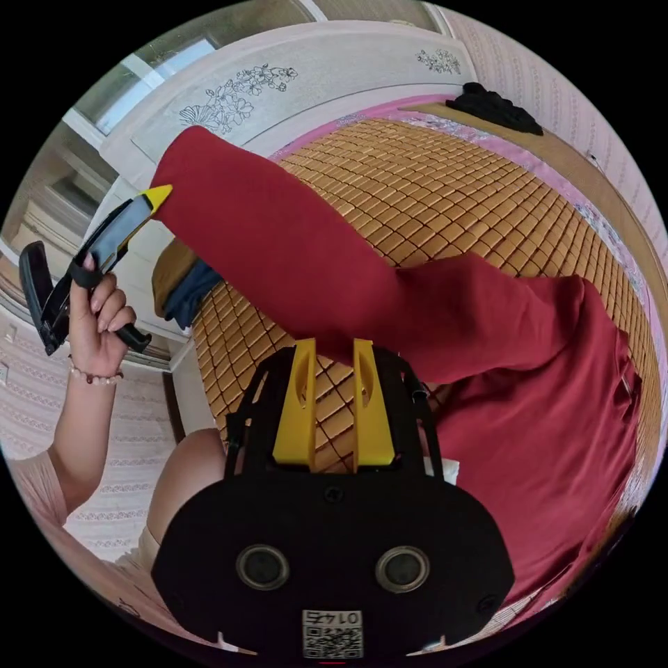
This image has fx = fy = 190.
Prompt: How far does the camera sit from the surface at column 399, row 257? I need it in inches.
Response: 9.5 inches

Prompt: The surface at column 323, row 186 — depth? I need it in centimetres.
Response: 33.3 centimetres

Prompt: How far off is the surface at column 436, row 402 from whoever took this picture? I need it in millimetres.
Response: 188 millimetres

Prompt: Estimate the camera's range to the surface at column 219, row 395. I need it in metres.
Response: 0.282 metres

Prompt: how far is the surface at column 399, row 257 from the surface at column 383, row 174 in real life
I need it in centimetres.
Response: 21.8 centimetres

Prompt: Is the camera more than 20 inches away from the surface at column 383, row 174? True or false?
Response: false

